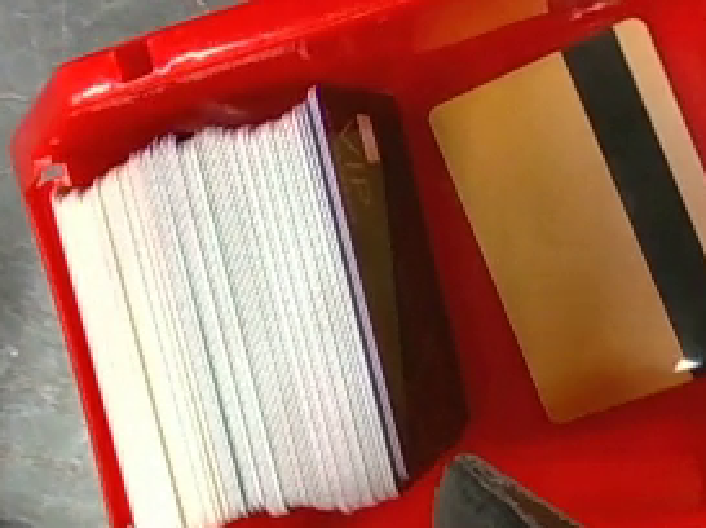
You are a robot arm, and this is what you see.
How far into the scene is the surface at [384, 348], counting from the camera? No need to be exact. 22 centimetres
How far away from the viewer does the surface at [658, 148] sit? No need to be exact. 25 centimetres
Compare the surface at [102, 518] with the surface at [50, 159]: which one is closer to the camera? the surface at [50, 159]
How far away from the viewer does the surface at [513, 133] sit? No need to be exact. 26 centimetres
